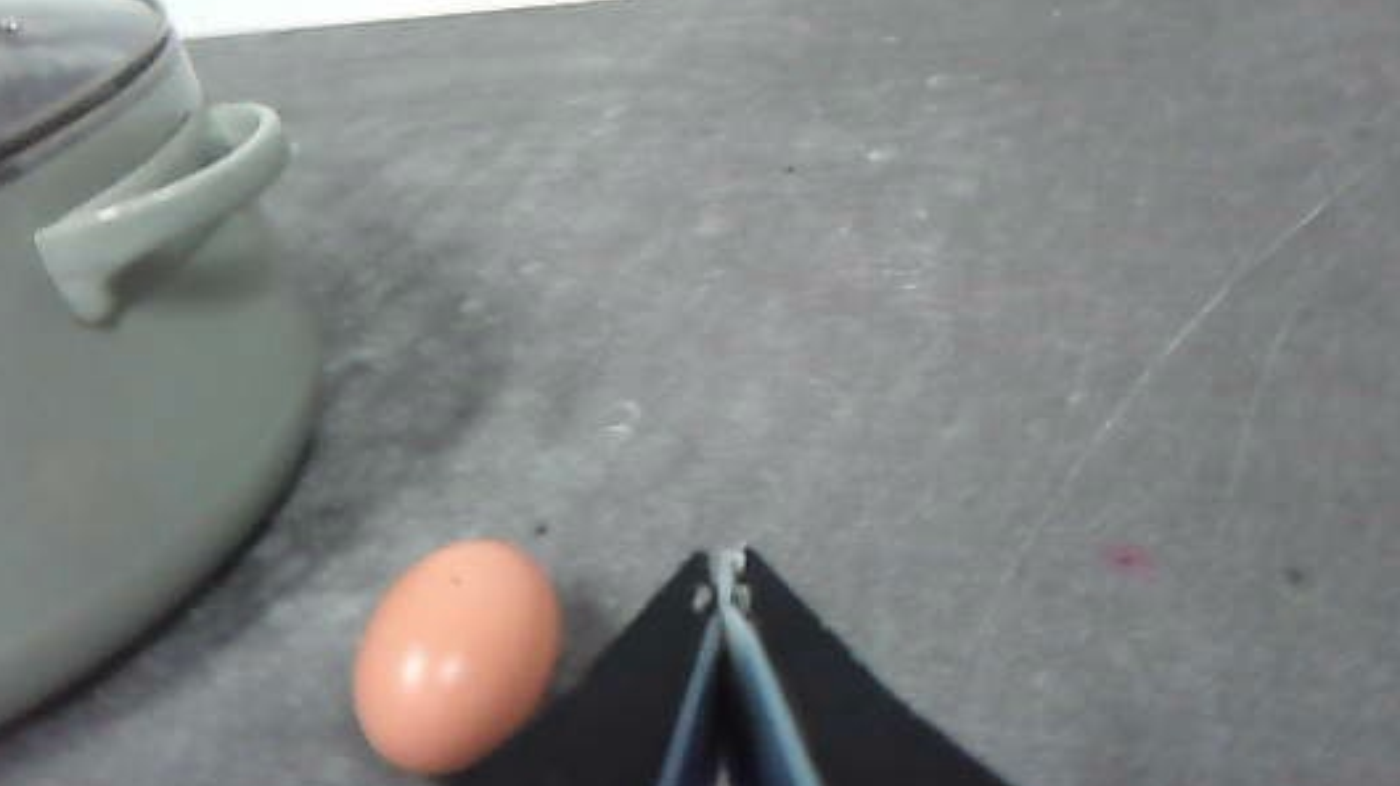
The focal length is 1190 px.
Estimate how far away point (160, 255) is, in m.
0.285
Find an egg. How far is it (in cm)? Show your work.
Location: (459, 647)
Opposite edges: (369, 742), (542, 570)
Size in the image = sqrt((542 - 369)^2 + (742 - 570)^2) = 244 px
Real size ≈ 5.3 cm
Distance from the camera = focal length * real size / size in the image = 1190 * 5.3 / 244 = 25.8 cm
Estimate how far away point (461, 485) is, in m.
0.366
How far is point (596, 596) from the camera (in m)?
0.315
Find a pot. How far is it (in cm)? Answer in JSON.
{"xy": [88, 340], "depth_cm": 27.8}
